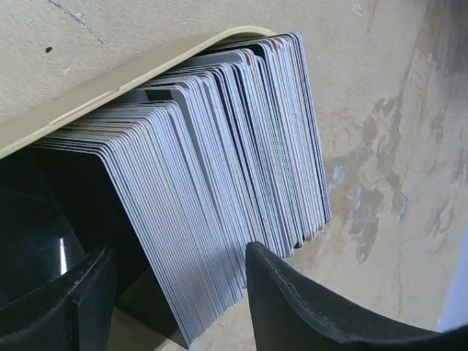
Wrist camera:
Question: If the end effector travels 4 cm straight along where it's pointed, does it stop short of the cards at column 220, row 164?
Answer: no

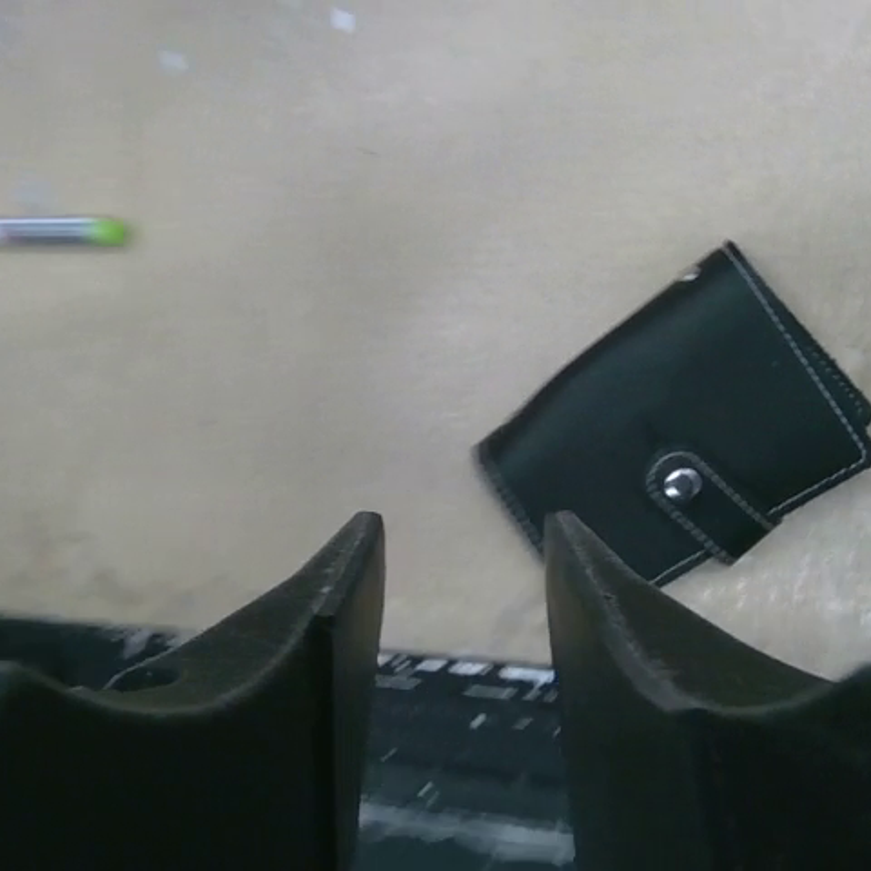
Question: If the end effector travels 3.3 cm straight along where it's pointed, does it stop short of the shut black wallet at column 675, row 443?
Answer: yes

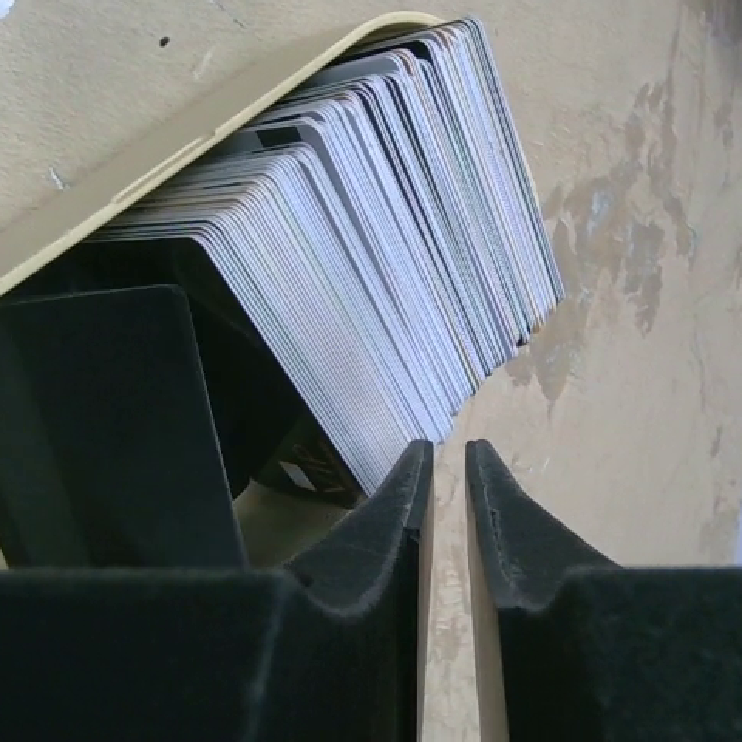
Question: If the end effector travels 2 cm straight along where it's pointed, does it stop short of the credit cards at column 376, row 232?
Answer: yes

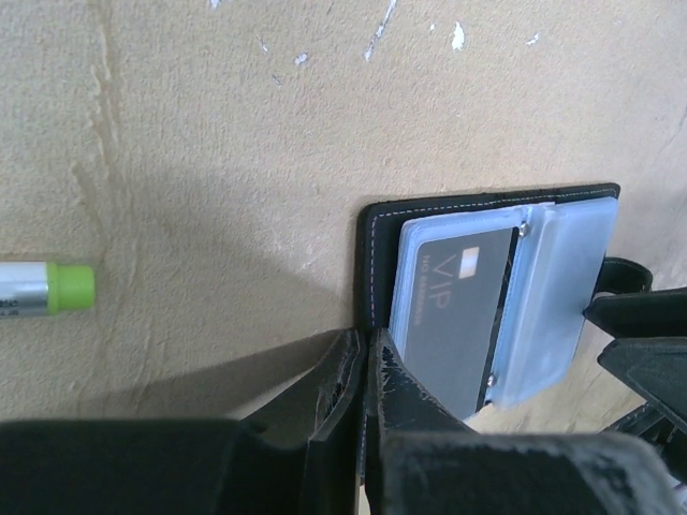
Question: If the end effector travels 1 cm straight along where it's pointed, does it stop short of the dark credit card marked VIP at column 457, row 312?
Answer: yes

